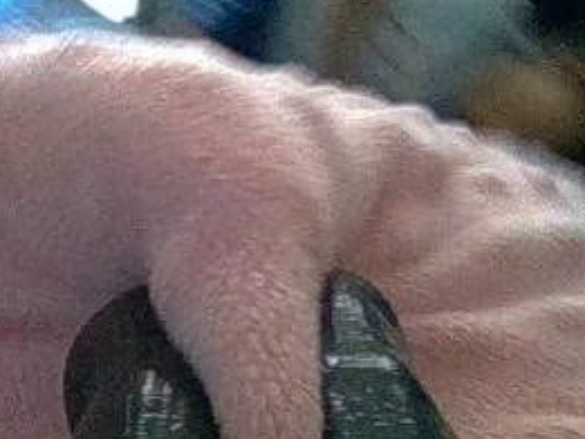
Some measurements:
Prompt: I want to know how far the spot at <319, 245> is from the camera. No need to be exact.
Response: 8 centimeters.

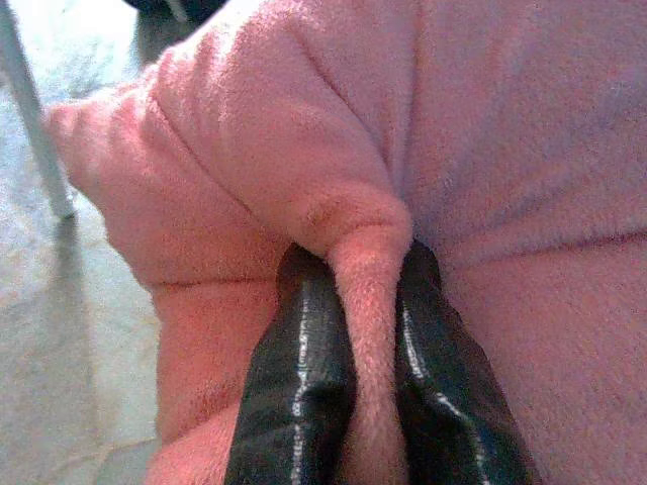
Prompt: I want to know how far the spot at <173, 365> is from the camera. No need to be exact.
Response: 11 centimeters.

